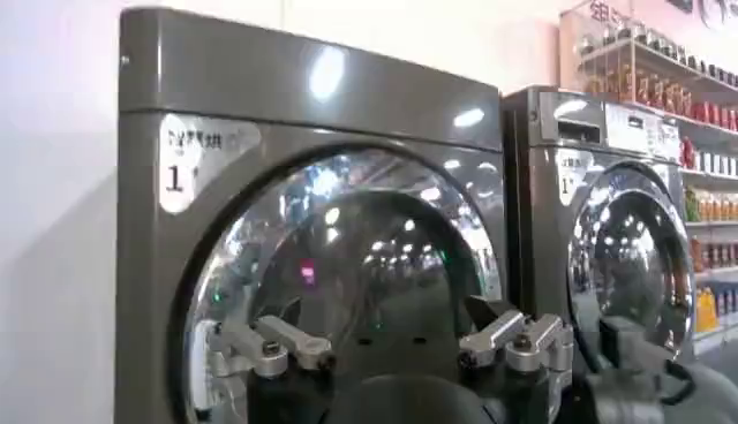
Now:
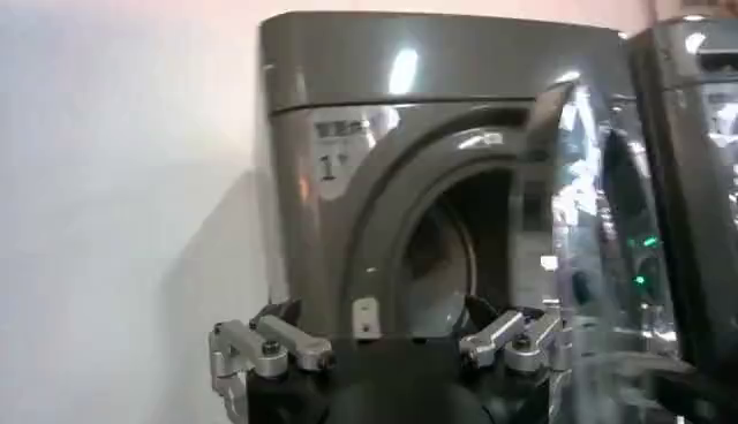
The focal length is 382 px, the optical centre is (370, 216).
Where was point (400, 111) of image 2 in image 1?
[264, 131]
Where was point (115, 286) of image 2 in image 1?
out of view
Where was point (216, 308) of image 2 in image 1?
[74, 302]
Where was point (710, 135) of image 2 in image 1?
[559, 193]
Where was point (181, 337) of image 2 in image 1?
[22, 332]
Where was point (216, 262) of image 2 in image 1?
[82, 251]
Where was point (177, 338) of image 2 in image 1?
[15, 333]
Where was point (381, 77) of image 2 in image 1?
[254, 94]
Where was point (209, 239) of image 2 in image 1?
[77, 224]
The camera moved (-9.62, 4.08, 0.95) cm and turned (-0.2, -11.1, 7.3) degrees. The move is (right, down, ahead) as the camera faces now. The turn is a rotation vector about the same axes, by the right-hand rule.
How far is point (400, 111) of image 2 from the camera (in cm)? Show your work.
Match in image 1: (264, 131)
Lens distortion: small
Without the rotation = (264, 131) rotated by (0.2, 11.1, -7.3) degrees = (331, 142)
Disparity in x = 331 − 400 = -69 px
Pixels from centre = 331 − 370 = -39 px
Depth = (focal length × move right − pixels from centre × move ahead) / disparity = (382 × (-9.62) − (-39) × 0.95) / (-69) = (-3674.84 − (-37.05)) / (-69) = -3637.79 / (-69) = 52.7 cm
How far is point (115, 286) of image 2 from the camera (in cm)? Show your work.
Match in image 1: out of view, so can't triangulate
Estimated depth ≈ 112.9 cm
